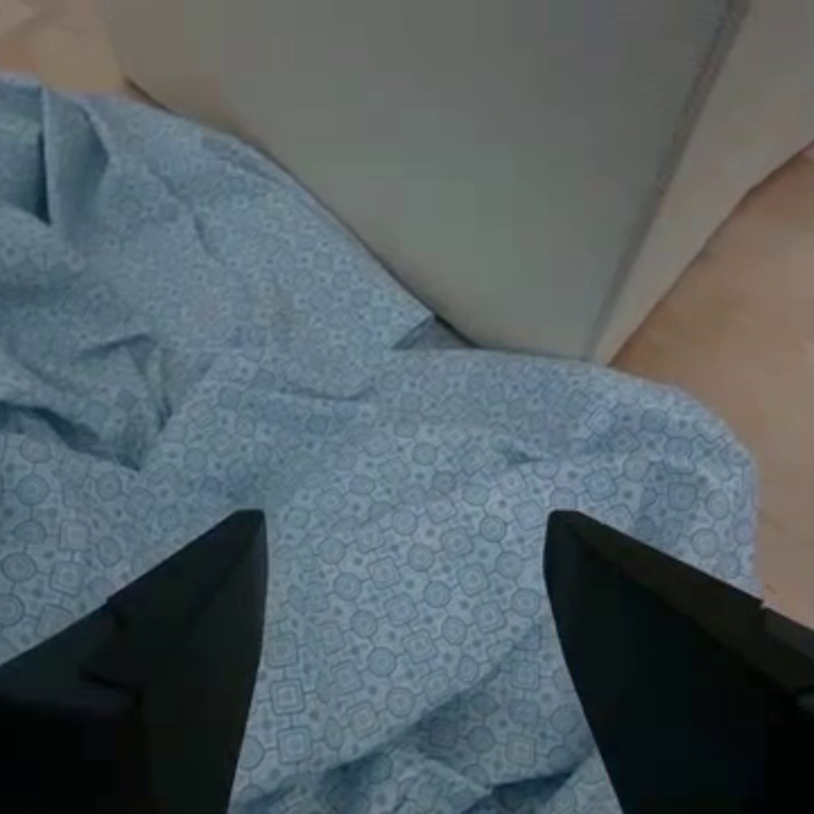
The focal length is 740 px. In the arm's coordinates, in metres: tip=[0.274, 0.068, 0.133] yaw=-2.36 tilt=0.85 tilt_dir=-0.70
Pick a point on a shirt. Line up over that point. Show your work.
Shirt: pixel (59, 453)
Where the gripper would land: (409, 648)
Gap right in the picture ≈ -0.091 m
Gap up in the picture ≈ 0.048 m
Picture right, in the arm's axes = (cos(yaw), sin(yaw)) = (cos(-2.36), sin(-2.36)) = (-0.710, -0.704)
Picture up, in the arm's axes = (-sin(yaw), cos(yaw)) = (0.704, -0.710)
Move = gap right × picture right + gap up × picture up = -0.091 × (-0.710, -0.704) + 0.048 × (0.704, -0.710) = (0.098, 0.030) m
New position = tip + move = (0.274, 0.068) + (0.098, 0.030) = (0.372, 0.098) m
Distance to move = √(0.098² + 0.030²) = 0.102 m
Lined up already (within 0.02 m)? 0.102 ≥ 0.02, so no
